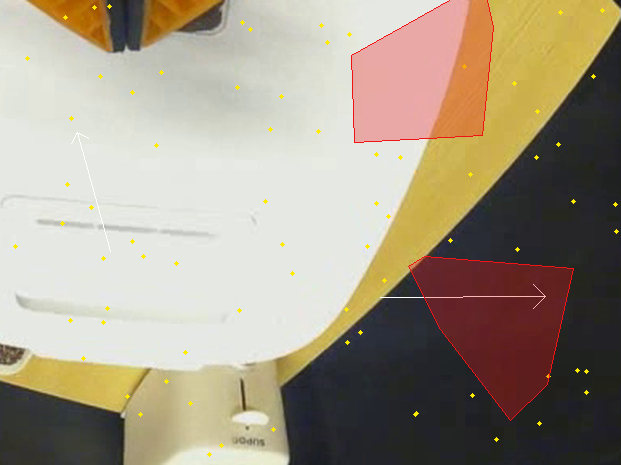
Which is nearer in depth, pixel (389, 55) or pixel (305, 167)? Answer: pixel (389, 55)
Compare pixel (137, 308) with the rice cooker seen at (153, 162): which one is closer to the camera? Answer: rice cooker seen at (153, 162)
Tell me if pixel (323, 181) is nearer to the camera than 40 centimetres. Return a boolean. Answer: True
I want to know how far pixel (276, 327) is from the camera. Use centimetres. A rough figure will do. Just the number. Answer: 26
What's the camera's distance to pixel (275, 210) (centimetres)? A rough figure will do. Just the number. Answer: 21
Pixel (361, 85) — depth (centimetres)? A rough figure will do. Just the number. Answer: 18
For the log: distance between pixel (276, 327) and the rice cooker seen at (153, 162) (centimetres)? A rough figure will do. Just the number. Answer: 12
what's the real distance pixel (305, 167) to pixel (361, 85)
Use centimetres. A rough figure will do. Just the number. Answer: 4
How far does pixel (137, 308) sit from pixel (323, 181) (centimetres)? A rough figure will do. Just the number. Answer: 11
